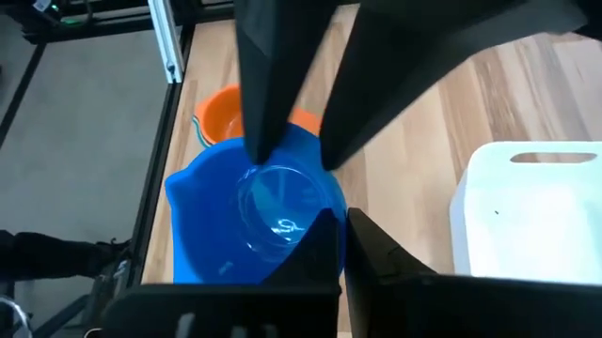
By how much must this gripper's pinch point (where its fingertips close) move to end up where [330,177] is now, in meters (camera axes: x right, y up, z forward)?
(-0.002, 0.016, 0.000)

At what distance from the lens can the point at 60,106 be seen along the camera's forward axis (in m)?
1.271

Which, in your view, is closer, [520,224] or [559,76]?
[520,224]

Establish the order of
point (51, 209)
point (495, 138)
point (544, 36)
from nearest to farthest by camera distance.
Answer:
point (495, 138) → point (544, 36) → point (51, 209)

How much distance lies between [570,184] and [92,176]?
4.338 feet

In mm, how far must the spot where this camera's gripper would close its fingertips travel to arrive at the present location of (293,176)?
31

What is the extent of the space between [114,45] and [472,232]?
1.680 m

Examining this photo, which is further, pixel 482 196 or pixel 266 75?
pixel 482 196

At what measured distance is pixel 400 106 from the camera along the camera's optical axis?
82mm

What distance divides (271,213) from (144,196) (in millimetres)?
270

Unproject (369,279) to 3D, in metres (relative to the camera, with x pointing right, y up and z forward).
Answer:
(0.013, -0.023, 0.065)

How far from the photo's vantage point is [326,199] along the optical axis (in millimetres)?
105

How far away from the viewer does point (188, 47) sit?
44.0cm

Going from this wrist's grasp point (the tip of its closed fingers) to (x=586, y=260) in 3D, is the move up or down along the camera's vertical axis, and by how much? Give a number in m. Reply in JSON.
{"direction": "down", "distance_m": 0.057}

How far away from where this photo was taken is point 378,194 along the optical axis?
0.310m

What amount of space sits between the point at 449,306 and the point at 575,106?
1.280 ft

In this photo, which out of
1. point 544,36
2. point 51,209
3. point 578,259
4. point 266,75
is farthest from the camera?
point 51,209

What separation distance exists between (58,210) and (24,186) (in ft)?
0.623

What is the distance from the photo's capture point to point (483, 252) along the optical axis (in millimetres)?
272

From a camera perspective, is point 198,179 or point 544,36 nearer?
point 198,179

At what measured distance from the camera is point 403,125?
337 mm

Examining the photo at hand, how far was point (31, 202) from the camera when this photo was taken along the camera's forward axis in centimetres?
109.4

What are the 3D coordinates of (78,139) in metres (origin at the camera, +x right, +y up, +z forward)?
(-0.895, 0.127, 1.187)

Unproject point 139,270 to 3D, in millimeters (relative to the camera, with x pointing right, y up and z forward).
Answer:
(-170, -101, 308)

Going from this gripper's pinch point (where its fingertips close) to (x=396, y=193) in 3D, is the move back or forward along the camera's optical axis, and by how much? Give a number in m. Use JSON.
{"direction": "forward", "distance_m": 0.199}

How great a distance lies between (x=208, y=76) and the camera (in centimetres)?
41.1

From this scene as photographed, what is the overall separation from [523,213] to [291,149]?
26.8 centimetres
